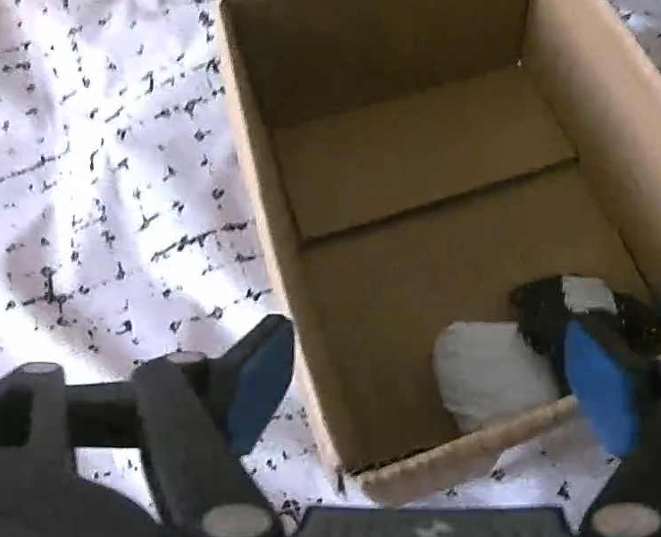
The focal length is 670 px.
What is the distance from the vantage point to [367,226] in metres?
0.319

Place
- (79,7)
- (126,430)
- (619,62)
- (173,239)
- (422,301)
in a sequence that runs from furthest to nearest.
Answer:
(79,7), (173,239), (422,301), (619,62), (126,430)

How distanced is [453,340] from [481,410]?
31mm

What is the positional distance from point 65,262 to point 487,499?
24.4 centimetres

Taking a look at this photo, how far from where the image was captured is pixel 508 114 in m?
0.333

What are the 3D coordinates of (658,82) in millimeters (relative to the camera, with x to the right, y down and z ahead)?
(123, -68, 222)

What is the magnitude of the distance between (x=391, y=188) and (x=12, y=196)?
0.752ft

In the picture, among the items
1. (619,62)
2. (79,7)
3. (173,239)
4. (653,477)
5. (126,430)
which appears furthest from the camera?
(79,7)

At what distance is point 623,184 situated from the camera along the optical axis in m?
0.277

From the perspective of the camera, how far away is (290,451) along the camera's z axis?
0.285m

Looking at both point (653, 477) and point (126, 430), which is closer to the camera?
point (653, 477)

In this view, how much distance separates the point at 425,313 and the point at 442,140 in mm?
92

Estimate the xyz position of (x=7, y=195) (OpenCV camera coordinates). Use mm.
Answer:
(-199, -38, 372)

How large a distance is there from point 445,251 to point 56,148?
0.798 ft

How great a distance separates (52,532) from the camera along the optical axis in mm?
61

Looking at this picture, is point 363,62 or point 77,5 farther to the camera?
point 77,5

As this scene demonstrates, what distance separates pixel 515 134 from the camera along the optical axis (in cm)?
32.8

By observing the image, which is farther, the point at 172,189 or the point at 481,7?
the point at 172,189

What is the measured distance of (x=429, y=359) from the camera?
0.291 meters

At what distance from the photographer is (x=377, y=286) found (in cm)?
30.8

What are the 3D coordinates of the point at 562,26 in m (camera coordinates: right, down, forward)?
(0.106, -0.111, 0.280)

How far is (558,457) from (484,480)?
0.110ft

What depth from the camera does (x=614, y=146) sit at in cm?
27.4
